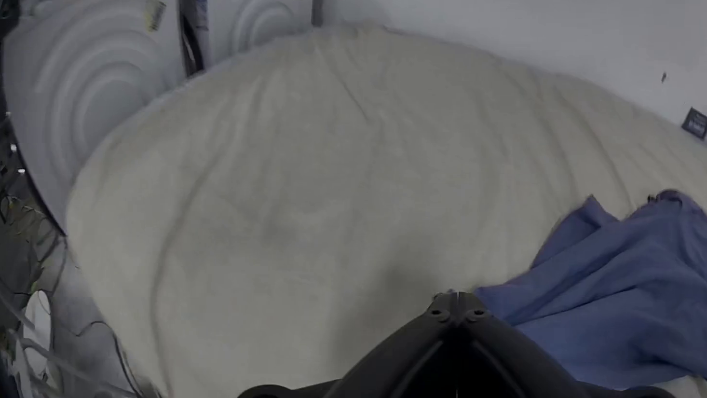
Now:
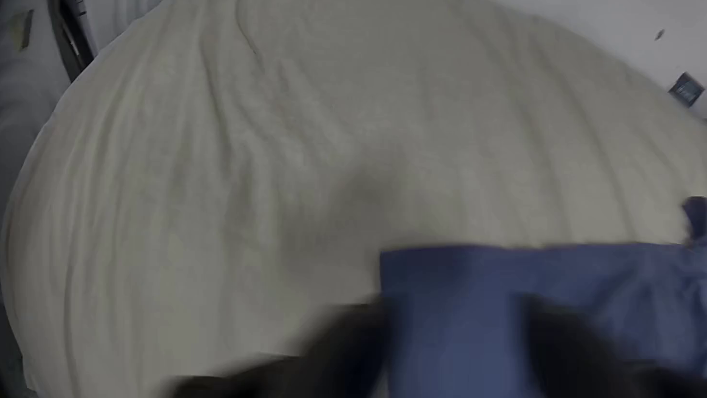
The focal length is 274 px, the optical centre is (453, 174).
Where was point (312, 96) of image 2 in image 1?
[414, 100]
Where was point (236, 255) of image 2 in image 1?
[376, 153]
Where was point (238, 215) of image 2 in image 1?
[378, 138]
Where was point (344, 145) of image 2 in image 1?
[437, 121]
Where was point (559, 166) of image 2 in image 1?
[566, 146]
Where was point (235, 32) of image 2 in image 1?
[352, 65]
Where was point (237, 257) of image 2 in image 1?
[377, 153]
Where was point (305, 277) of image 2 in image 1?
[418, 164]
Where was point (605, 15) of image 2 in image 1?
[615, 67]
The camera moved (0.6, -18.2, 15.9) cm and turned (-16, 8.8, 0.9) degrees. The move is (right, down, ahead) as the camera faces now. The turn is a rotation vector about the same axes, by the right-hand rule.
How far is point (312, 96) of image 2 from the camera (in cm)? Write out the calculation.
Match in image 1: (414, 100)
Lens distortion: too large to triangulate
Depth ≈ 26.6 cm
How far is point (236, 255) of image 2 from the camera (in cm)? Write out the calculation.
Match in image 1: (376, 153)
Lens distortion: too large to triangulate
Depth ≈ 15.8 cm
